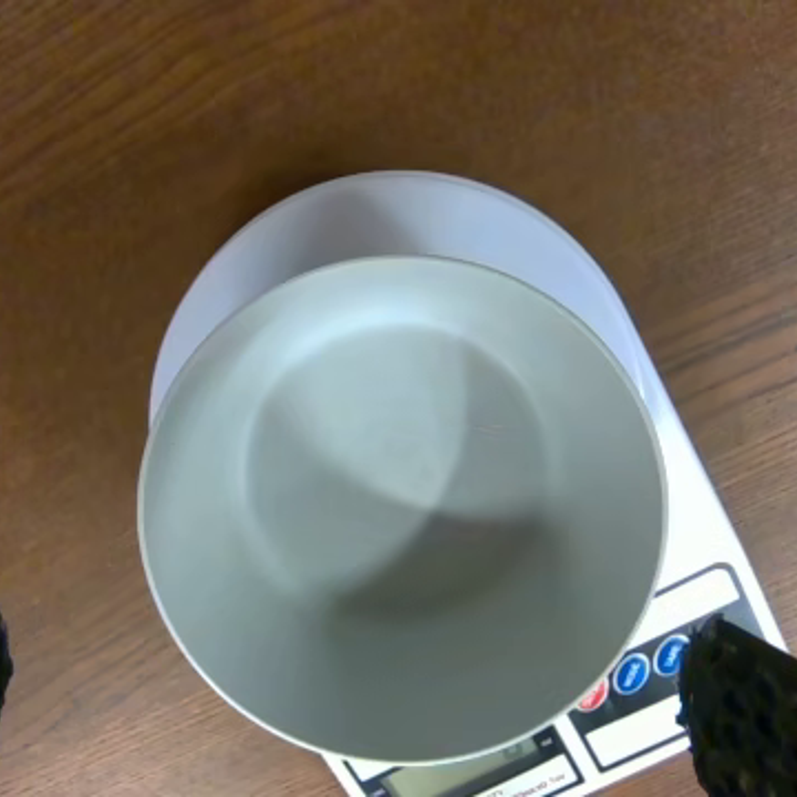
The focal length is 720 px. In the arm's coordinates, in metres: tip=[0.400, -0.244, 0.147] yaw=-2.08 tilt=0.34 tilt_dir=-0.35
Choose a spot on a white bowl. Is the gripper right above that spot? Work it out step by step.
White bowl: at (404, 485)
Going straight down, the gripper lands at: (376, 471)
Gap right in the image ~ 0.008 m
Gap up in the image ~ -0.004 m
Image right, in the arm's axes = (cos(yaw), sin(yaw)) = (cos(-2.08), sin(-2.08)) = (-0.487, -0.873)
Image up, in the arm's axes = (-sin(yaw), cos(yaw)) = (0.873, -0.487)
Move = gap right * image right + gap up * image up = 0.008 * (-0.487, -0.873) + (-0.004) * (0.873, -0.487) = (-0.007, -0.005) m
Goal = tip + move = (0.400, -0.244) + (-0.007, -0.005) = (0.393, -0.249) m
Length of the move = sqrt((-0.007)**2 + (-0.005)**2) = 0.009 m
Lined up (within 0.02 m)? 0.009 < 0.02, so yes
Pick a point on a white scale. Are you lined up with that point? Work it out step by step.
White scale: at (384, 211)
Going straight down, the gripper lands at: (376, 471)
Gap right in the image ~ 0.001 m
Gap up in the image ~ 0.073 m
Image right, in the arm's axes = (cos(yaw), sin(yaw)) = (cos(-2.08), sin(-2.08)) = (-0.487, -0.873)
Image up, in the arm's axes = (-sin(yaw), cos(yaw)) = (0.873, -0.487)
Move = gap right * image right + gap up * image up = 0.001 * (-0.487, -0.873) + 0.073 * (0.873, -0.487) = (0.063, -0.036) m
Goal = tip + move = (0.400, -0.244) + (0.063, -0.036) = (0.463, -0.280) m
Length of the move = sqrt(0.063**2 + (-0.036)**2) = 0.073 m
Lined up (within 0.02 m)? 0.073 >= 0.02, so no
